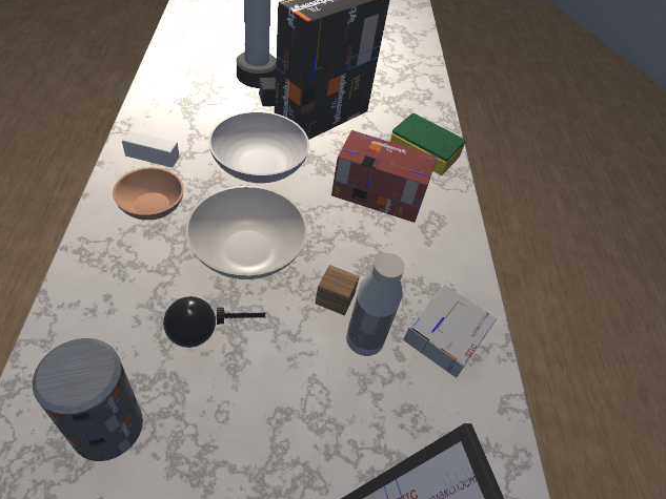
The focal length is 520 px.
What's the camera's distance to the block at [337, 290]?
roughly 0.603 meters
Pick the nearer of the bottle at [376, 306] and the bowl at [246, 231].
the bottle
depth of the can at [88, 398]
roughly 0.406 meters
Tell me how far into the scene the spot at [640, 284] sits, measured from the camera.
roughly 1.747 meters
